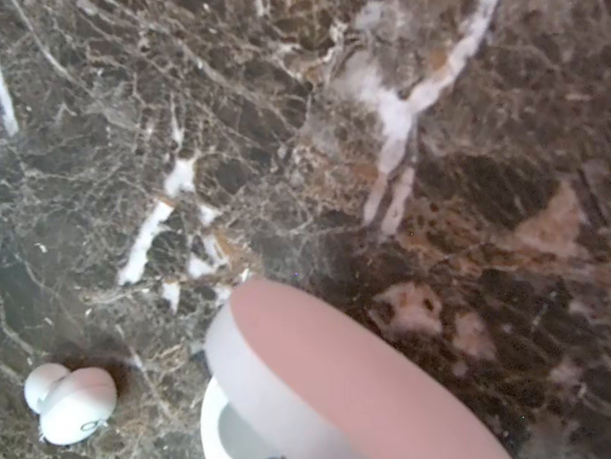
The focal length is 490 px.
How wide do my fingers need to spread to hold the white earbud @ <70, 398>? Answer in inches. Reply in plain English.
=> 0.7 inches or so.
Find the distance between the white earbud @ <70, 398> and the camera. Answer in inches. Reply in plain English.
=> Approximately 5.0 inches.
